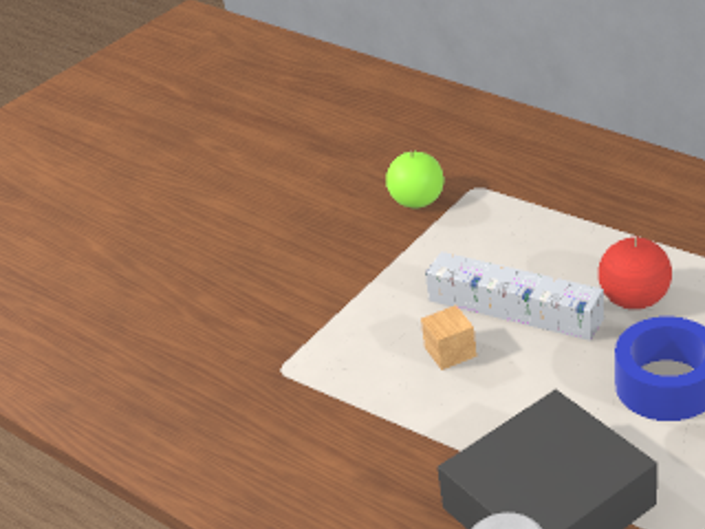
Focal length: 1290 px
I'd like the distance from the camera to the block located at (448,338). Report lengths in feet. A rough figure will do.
Around 4 ft.
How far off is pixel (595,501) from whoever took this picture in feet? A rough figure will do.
Around 4 ft.
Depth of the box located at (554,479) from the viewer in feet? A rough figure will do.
Around 4 ft.
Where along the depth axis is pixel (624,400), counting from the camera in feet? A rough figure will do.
Around 4 ft.
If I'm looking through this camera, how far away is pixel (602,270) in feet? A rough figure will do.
Around 5 ft.
